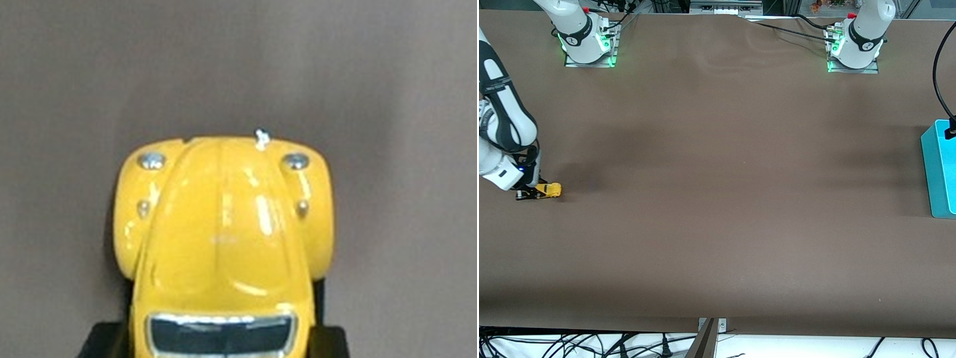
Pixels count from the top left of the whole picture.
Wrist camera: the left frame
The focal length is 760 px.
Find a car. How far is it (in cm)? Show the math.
Pixel: (222, 345)
Edge pixels: (129, 345), (307, 345)
Span in the image = 307 - 129 = 178 px
Real span: about 3.4 cm
Depth = focal length * real span / span in the image = 760 * 3.4 / 178 = 14.5 cm
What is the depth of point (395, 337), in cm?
18.3
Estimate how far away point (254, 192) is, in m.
0.15
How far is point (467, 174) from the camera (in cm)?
18.5
